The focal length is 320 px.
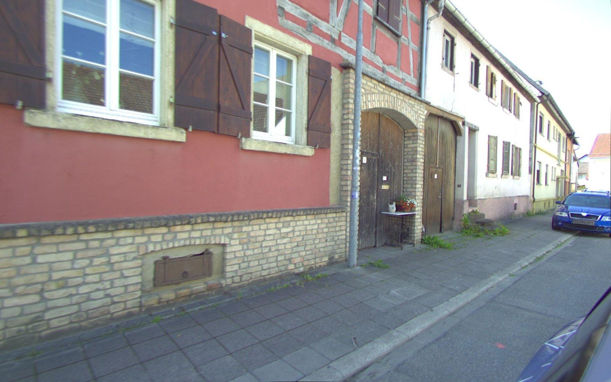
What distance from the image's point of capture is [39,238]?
104 inches

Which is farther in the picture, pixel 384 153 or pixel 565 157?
pixel 565 157

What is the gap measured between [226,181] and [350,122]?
260 cm

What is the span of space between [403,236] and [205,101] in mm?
5485

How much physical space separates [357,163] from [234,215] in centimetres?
233

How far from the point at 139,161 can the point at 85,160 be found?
1.54 feet

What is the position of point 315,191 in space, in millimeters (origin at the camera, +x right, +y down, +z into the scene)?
(224, 70, 5122)

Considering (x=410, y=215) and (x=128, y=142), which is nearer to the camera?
(x=128, y=142)

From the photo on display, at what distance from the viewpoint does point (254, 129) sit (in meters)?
4.65

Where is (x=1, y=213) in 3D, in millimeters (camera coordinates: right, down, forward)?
(-2413, 205, 2543)

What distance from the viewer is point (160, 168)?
3395mm

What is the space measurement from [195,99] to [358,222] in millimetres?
3148

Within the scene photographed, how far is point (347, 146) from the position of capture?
18.3 feet

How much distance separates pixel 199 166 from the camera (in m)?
3.72

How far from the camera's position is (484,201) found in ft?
37.3

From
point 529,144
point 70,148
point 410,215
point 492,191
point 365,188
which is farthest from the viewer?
point 529,144

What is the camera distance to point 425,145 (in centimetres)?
857

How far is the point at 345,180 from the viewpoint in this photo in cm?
564

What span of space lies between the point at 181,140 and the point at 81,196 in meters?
1.09

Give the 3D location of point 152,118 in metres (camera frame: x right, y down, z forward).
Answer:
(-1.66, -0.74, 3.53)

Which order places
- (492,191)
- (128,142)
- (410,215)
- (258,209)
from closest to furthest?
(128,142), (258,209), (410,215), (492,191)

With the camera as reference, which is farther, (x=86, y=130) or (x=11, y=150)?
(x=86, y=130)

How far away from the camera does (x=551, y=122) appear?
880 inches
